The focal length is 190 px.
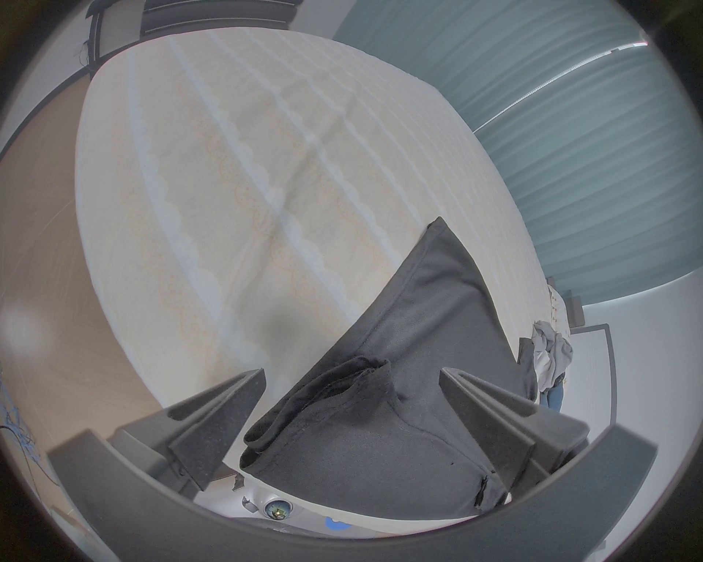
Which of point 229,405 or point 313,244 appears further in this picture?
point 313,244

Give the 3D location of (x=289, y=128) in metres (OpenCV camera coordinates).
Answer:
(-0.063, -0.158, 0.159)

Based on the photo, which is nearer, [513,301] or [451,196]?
[451,196]

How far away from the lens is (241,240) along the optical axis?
120 millimetres

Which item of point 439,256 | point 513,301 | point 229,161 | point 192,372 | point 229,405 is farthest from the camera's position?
point 513,301

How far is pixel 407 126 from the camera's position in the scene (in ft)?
0.97

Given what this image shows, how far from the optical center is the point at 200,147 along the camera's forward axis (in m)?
0.11

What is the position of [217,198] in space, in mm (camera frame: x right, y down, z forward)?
(-97, -60, 115)

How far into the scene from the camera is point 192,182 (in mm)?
106

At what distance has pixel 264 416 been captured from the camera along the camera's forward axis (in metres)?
0.10

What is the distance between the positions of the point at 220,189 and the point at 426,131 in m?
0.45

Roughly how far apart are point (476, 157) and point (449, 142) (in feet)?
0.94

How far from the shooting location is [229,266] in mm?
112

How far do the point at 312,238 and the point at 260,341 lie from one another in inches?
3.36

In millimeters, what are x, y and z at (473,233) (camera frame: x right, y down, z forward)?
(230, -87, 311)

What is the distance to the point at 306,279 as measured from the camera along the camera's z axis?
0.453 feet

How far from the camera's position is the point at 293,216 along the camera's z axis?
0.470ft

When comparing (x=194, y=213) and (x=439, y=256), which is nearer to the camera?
(x=194, y=213)

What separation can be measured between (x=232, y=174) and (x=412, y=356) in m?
0.22

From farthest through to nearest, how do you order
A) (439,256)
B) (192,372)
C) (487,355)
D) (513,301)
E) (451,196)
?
(513,301) → (451,196) → (487,355) → (439,256) → (192,372)

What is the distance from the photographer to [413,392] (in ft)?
0.52

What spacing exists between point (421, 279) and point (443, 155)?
0.34 m

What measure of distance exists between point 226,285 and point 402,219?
188 mm
